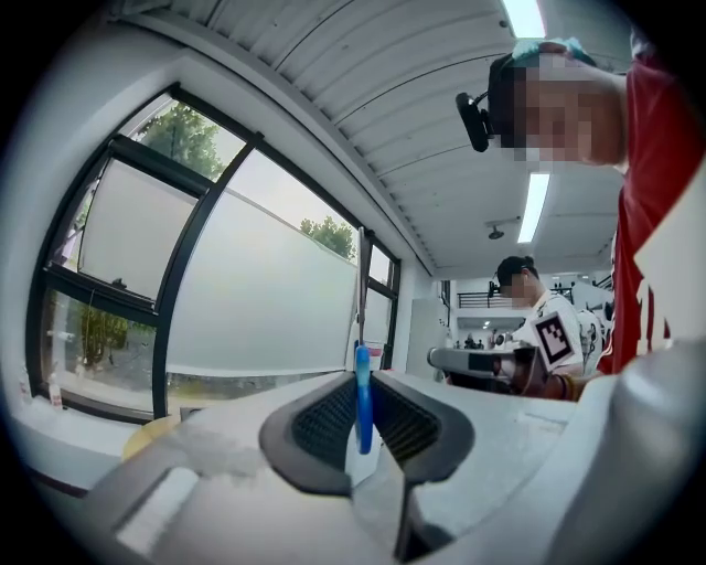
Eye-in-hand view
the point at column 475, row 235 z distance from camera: 2.123 meters
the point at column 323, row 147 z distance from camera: 1.163 meters
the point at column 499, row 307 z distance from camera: 5.233 meters
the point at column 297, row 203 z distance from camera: 1.357 meters
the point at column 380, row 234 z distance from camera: 2.181 meters
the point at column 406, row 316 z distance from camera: 2.369 meters
